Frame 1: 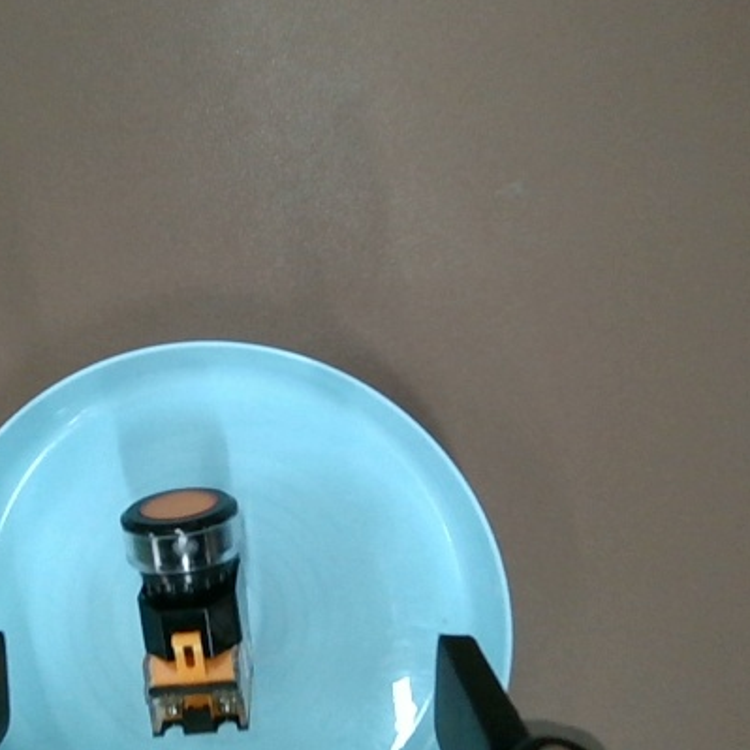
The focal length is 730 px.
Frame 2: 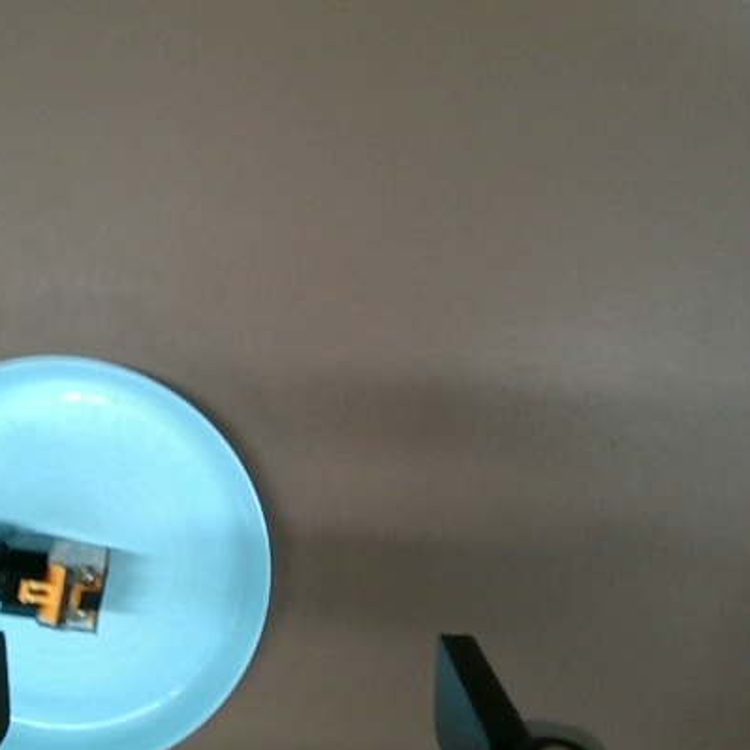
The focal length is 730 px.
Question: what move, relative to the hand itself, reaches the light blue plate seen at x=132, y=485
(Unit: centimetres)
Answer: 5.1cm left; 0.9cm up; 16.5cm forward

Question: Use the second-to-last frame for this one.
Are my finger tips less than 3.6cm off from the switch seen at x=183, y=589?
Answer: No

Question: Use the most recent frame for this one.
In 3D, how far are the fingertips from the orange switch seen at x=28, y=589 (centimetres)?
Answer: 16.0cm

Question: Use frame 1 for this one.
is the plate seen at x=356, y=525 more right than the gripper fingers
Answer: Yes

